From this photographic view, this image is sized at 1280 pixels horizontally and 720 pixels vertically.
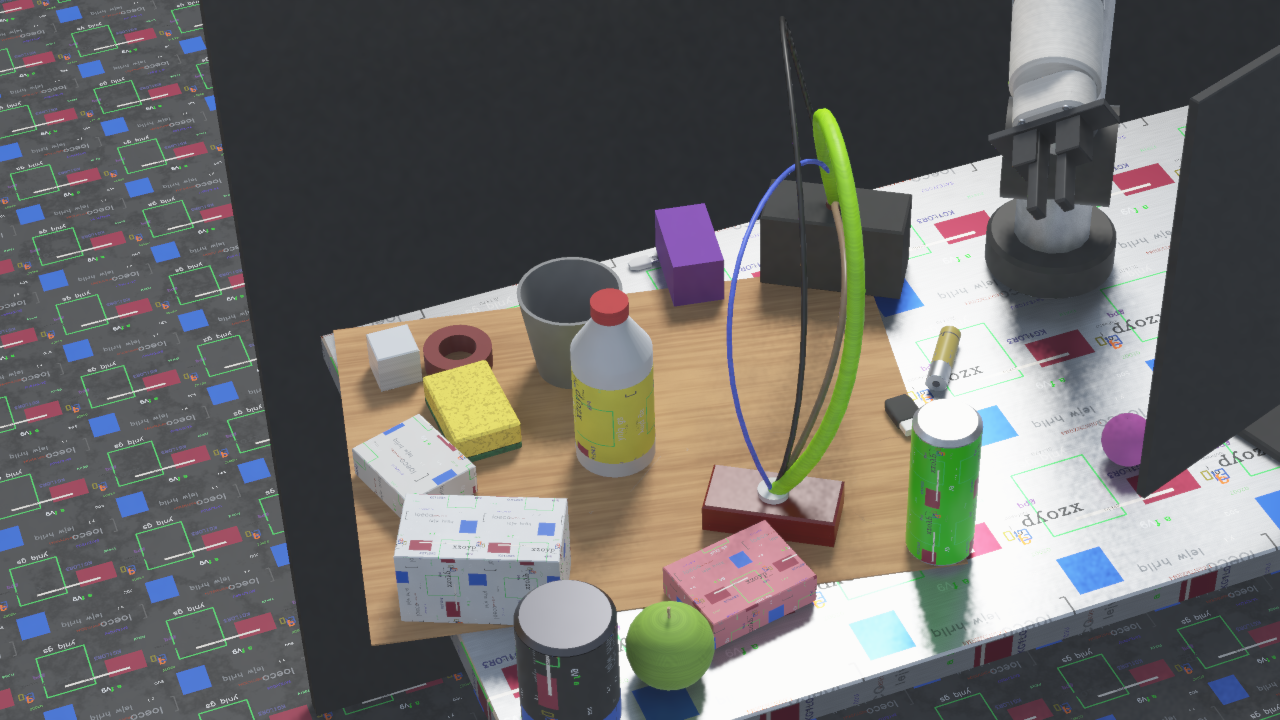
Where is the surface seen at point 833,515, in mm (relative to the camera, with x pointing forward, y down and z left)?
(2094, 121, -150)

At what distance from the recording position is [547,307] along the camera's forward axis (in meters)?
2.267

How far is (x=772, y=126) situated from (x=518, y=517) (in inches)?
31.78

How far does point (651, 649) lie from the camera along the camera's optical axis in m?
1.966

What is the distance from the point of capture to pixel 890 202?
2307 mm

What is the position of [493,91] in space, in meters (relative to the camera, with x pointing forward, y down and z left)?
(2.570, -0.256, 0.140)

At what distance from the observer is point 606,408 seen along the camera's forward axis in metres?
2.122

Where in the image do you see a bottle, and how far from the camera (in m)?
(613, 389), 2.108 m

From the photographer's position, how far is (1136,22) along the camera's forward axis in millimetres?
2824

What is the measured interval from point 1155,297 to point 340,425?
880 mm

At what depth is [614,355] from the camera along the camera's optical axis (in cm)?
209.5

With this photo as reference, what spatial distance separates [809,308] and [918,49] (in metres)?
0.514

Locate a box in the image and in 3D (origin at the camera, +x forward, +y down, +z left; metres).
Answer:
(742, 582), at (2.042, 0.168, -0.078)

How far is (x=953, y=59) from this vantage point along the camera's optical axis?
9.061 ft

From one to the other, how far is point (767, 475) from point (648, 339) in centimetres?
14.3

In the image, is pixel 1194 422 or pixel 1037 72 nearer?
pixel 1037 72

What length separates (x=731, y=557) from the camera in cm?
206.2

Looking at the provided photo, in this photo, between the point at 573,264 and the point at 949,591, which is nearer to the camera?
the point at 949,591
